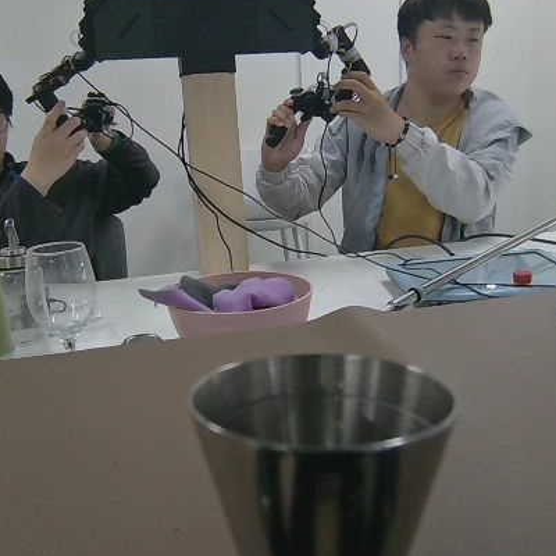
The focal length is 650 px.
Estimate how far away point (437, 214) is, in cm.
132.4
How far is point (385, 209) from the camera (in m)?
1.354
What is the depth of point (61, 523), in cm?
35.9
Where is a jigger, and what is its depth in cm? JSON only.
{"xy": [350, 466], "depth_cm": 18.0}
